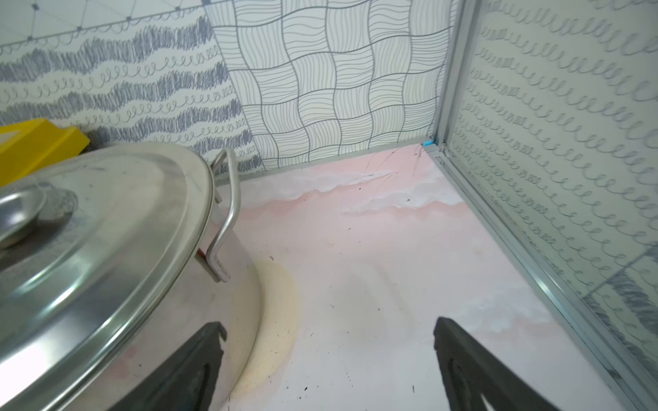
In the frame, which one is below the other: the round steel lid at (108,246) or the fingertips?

the fingertips

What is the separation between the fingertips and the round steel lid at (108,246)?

6.1 inches

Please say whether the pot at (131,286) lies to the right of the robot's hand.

no

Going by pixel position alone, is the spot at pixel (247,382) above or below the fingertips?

below

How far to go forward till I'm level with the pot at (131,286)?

1.5 inches

